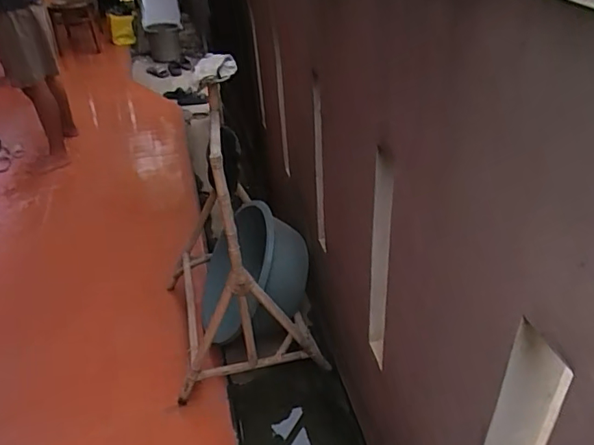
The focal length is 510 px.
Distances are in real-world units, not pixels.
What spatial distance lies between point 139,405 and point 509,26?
6.512 ft

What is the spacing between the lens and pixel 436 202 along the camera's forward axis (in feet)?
3.553

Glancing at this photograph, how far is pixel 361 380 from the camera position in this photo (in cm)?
181.1

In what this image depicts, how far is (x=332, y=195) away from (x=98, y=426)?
4.333ft

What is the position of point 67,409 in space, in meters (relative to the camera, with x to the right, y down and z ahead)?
(-0.950, 0.779, 2.177)

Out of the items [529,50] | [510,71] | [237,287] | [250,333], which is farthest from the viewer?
[250,333]

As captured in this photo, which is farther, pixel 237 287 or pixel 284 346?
pixel 284 346

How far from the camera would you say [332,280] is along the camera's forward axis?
74.93 inches

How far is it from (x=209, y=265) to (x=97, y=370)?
2.232ft

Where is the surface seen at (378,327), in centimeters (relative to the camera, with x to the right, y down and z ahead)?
(22.5, 28.9, 139.1)

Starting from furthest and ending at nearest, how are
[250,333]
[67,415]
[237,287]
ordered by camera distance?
1. [67,415]
2. [250,333]
3. [237,287]

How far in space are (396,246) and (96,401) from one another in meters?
1.612

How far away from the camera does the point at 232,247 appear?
5.023 ft

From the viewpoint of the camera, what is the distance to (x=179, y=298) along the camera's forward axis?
92.72 inches

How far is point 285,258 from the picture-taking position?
2168mm

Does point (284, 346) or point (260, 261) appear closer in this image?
point (284, 346)

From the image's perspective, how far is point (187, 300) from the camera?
229.7cm

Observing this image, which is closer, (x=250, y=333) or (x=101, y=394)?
(x=250, y=333)

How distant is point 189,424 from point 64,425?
535 mm

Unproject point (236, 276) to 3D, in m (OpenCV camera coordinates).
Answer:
(-0.185, 0.166, 1.591)

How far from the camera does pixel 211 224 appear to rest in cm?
284.4

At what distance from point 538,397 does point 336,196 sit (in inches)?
45.11

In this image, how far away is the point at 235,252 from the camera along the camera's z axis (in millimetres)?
1570
